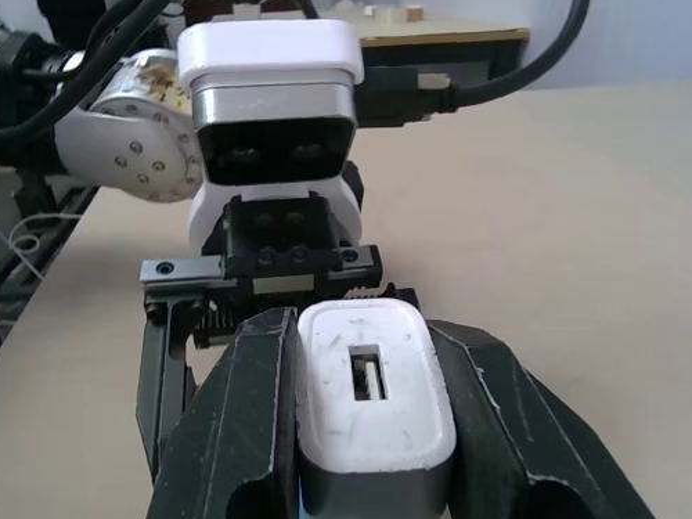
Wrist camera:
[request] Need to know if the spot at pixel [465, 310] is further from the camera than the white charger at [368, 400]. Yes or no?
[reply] Yes
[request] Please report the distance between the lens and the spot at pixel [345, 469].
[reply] 7.0 cm
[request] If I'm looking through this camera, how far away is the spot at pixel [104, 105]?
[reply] 22.9 cm
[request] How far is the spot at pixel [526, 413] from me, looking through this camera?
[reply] 6.6 cm
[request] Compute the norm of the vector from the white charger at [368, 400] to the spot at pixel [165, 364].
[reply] 9.8 cm
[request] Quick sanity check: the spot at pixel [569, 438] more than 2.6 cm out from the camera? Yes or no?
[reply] Yes
